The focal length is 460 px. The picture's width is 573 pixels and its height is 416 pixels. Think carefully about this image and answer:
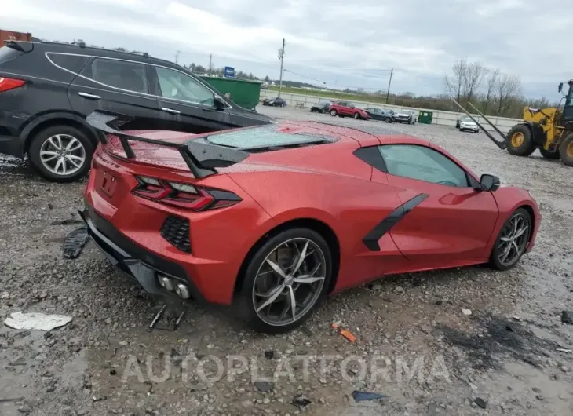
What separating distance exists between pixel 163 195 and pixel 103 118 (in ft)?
3.11

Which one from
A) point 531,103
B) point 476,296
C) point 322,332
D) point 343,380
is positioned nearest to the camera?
point 343,380

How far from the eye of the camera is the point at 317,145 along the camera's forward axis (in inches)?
132

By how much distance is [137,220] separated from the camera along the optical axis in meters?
2.82

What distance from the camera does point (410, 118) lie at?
4600cm

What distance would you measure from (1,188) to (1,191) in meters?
0.12

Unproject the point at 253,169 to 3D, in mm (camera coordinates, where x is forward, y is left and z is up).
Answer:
(2881, 207, 242)

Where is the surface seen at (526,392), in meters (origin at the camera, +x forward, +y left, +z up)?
(2.86, -1.48, -1.14)

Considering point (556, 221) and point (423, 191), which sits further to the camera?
point (556, 221)

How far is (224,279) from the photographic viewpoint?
2.72 m

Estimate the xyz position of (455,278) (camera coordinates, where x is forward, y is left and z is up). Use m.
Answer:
(4.53, -1.65, -0.69)

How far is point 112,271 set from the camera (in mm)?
3828

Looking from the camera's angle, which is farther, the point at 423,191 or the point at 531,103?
the point at 531,103

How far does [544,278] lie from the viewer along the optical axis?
15.8ft

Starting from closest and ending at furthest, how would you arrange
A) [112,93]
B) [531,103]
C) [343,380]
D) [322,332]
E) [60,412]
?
[60,412]
[343,380]
[322,332]
[112,93]
[531,103]

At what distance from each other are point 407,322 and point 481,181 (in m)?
1.58

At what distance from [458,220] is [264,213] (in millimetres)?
2076

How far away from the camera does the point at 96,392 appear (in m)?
2.46

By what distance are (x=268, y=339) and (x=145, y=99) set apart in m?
4.42

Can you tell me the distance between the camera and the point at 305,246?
3047 mm

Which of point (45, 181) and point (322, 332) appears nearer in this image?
point (322, 332)

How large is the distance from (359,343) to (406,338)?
1.24 feet

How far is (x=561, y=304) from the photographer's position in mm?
4195
